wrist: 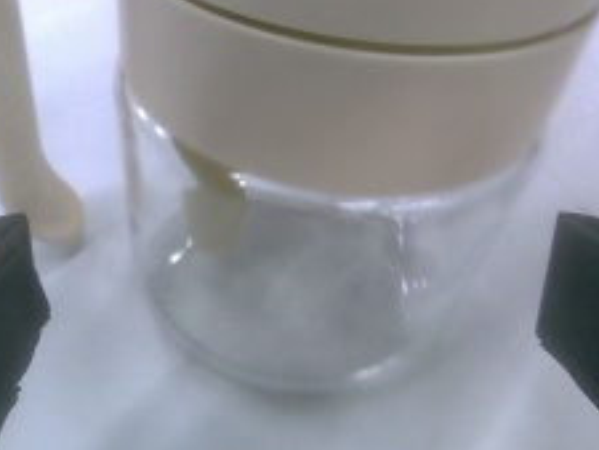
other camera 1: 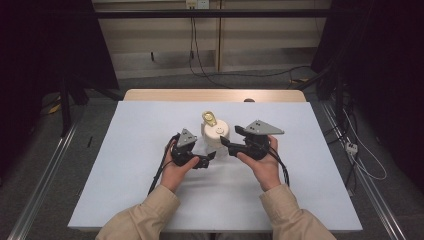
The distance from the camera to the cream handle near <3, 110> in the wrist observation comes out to 119 millimeters.
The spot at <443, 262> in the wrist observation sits 178 millimeters from the camera.
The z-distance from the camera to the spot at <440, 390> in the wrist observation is 149 millimeters.
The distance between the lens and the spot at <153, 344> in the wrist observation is 144 millimeters.
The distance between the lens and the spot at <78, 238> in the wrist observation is 162 millimeters.
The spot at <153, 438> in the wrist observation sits 129 millimeters from the camera.
